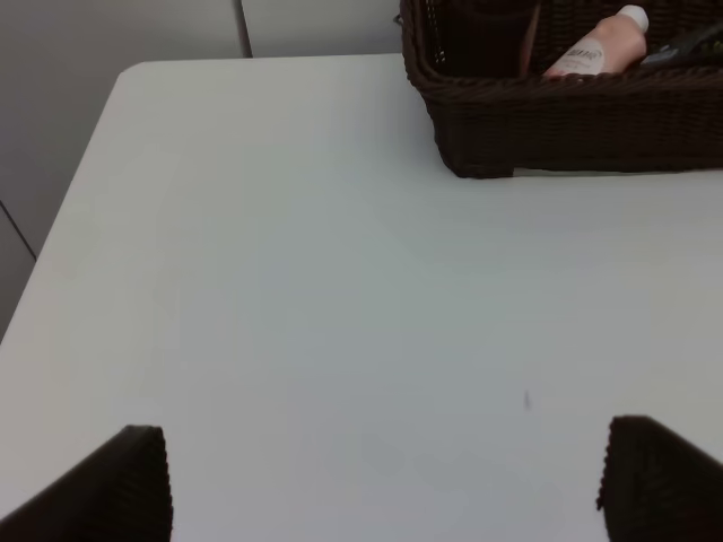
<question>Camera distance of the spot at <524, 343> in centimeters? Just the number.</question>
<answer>45.1</answer>
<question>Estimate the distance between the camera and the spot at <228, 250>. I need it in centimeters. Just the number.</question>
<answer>51.2</answer>
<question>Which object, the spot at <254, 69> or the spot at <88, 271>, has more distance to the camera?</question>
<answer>spot at <254, 69></answer>
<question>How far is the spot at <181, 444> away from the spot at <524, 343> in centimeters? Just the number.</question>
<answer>22.6</answer>
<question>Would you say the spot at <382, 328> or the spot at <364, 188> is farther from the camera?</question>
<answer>spot at <364, 188></answer>
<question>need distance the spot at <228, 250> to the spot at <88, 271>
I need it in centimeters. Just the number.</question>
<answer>10.1</answer>
